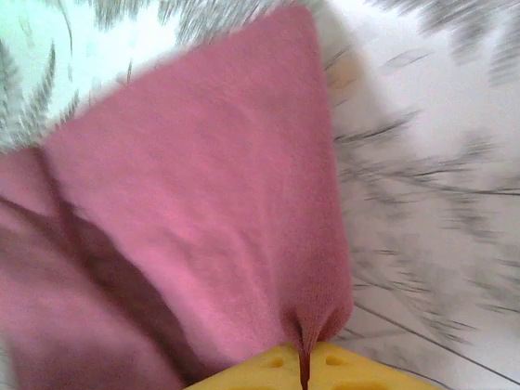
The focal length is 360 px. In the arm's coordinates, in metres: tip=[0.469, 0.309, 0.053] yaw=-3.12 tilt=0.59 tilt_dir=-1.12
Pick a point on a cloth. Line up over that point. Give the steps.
Cloth: pixel (174, 243)
Where the gripper would land: (321, 341)
Offset right in the picture ≈ -0.058 m
Offset up in the picture ≈ 0.032 m
Picture right, in the arm's axes = (cos(yaw), sin(yaw)) = (cos(-3.12), sin(-3.12)) = (-1.000, -0.022)
Picture up, in the arm's axes = (-sin(yaw), cos(yaw)) = (0.022, -1.000)
Move = offset right × picture right + offset up × picture up = -0.058 × (-1.000, -0.022) + 0.032 × (0.022, -1.000) = (0.059, -0.031) m
New position = tip + move = (0.469, 0.309) + (0.059, -0.031) = (0.528, 0.278) m
Length of the move = √(0.059² + (-0.031)²) = 0.067 m
Already lined up (within 0.02 m)? 0.067 ≥ 0.02, so no
